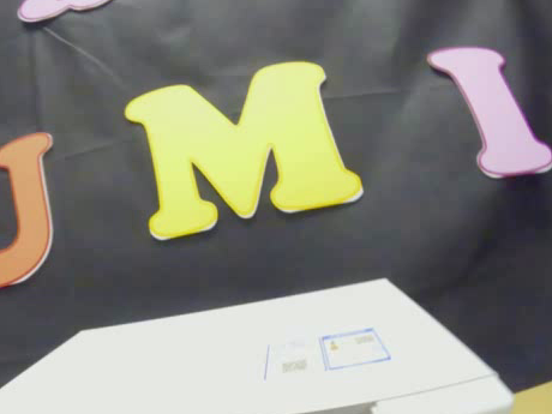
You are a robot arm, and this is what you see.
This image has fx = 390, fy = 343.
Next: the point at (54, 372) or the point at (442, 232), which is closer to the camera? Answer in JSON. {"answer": "point at (54, 372)"}
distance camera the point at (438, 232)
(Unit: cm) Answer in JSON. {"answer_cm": 61}
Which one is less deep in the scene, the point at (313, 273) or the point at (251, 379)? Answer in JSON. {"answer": "point at (251, 379)"}
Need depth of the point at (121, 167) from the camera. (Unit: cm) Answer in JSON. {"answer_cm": 63}
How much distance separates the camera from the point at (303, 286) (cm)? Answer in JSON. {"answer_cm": 62}
